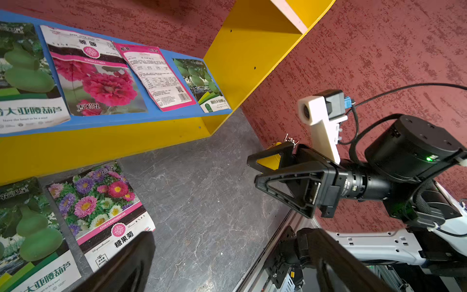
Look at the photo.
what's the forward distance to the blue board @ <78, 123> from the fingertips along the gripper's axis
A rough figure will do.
About 0.16 m
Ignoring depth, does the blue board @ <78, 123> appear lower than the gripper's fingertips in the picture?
No
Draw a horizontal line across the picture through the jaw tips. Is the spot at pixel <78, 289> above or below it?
Below
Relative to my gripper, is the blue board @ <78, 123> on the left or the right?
Left
